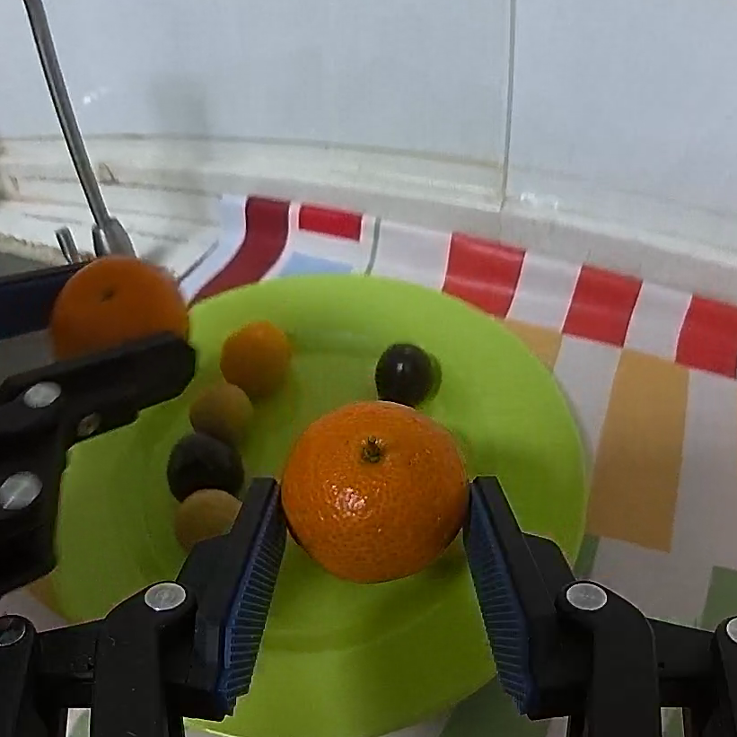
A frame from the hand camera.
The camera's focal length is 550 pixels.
Prompt: Teleop here, how wide is the orange fruit at 373,481 so I can set the jaws?
Response: 3.6 centimetres

Prompt: Calculate the distance from the orange fruit at 373,481 to the green plate at 354,660.
Response: 9.6 centimetres

Prompt: Please tell me the depth of the green plate as seen from the camera.
Response: 15.7 centimetres

